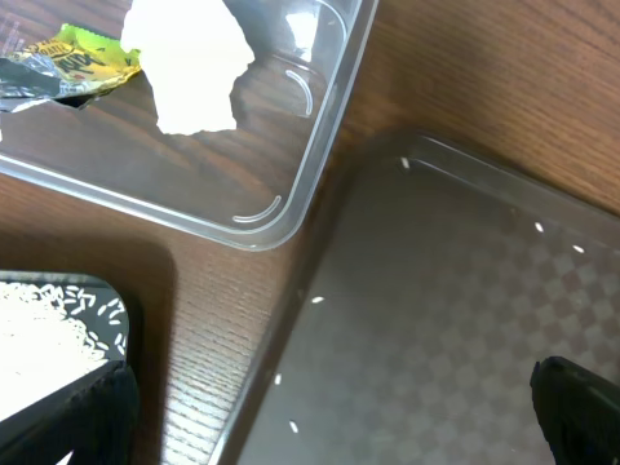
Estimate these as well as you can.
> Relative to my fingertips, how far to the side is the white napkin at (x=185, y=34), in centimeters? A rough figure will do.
8 cm to the left
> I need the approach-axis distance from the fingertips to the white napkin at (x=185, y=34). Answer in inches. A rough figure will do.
About 7 in
